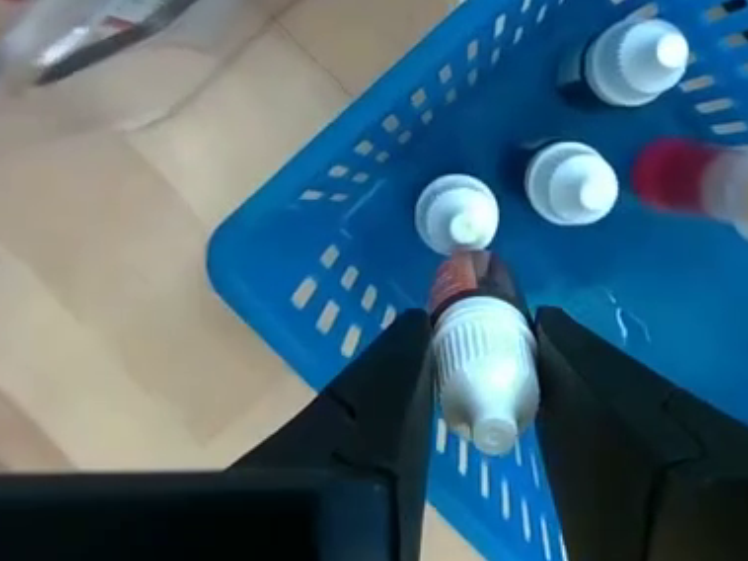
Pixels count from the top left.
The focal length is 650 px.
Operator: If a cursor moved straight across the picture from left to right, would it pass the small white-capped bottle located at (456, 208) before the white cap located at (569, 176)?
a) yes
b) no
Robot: a
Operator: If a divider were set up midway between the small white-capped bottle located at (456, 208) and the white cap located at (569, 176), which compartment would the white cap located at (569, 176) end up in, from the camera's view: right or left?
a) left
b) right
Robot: b
